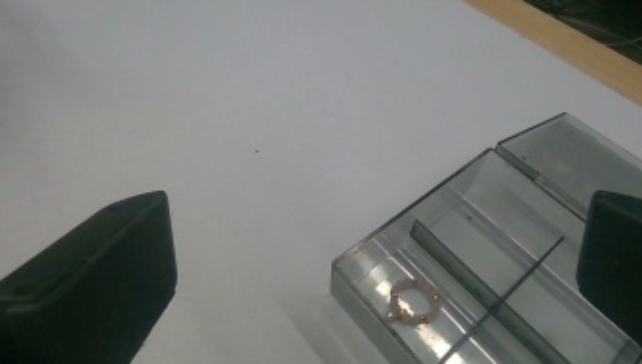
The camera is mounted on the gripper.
Say which is more distant from the camera: pixel (536,328) or pixel (633,27).
Options: pixel (536,328) | pixel (633,27)
Answer: pixel (633,27)
So how far is pixel (572,275) from pixel (633,27)?
Options: 117.3cm | 174.1cm
Answer: 174.1cm
What's the straight distance from pixel (433,315) over to pixel (103,281)?
Options: 9.3cm | 4.6cm | 19.1cm
Answer: 19.1cm
For pixel (380,77) and pixel (572,275), whose distance to the camera is larger?
Options: pixel (572,275) | pixel (380,77)
Answer: pixel (380,77)
Find the depth of pixel (433,315).
Options: 22.2cm | 36.0cm
Answer: 22.2cm
